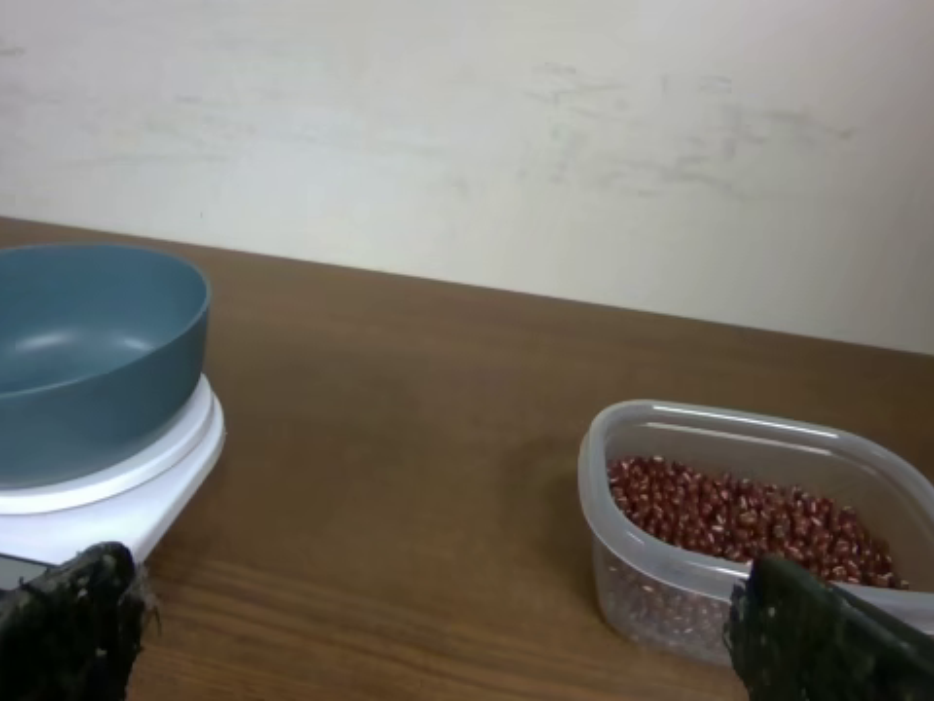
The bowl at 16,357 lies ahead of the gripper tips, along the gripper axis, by 10.3 inches.
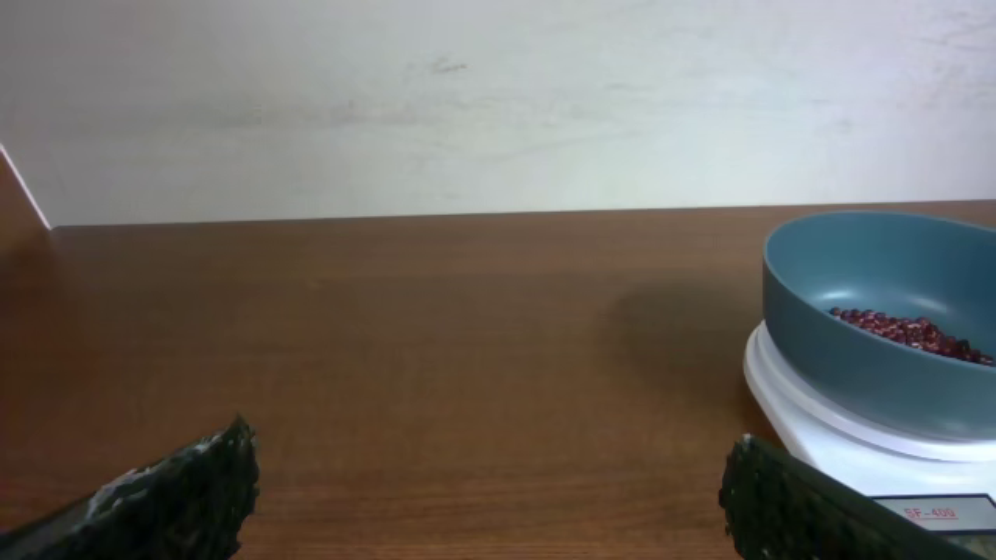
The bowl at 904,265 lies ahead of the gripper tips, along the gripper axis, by 9.6 inches.
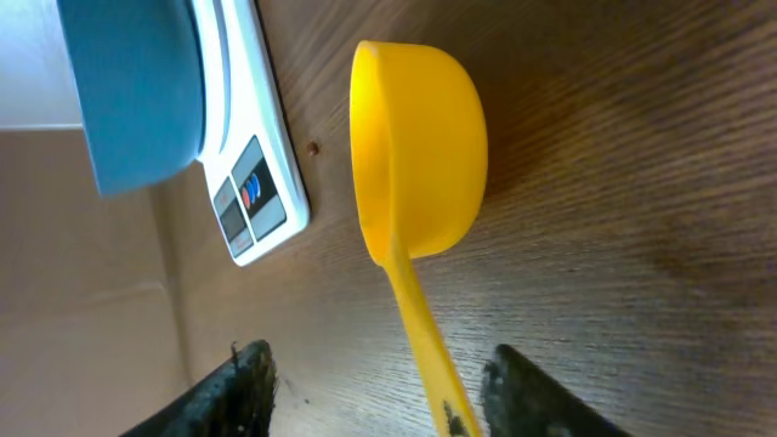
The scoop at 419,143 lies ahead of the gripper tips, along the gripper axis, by 0.9 inches.
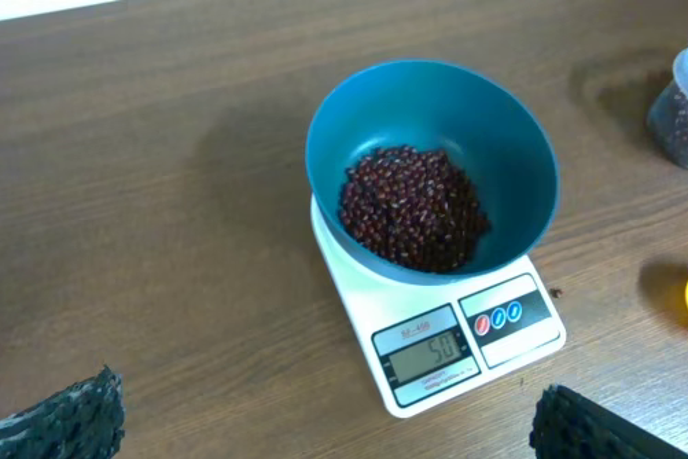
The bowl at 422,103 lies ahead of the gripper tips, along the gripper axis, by 11.7 inches.
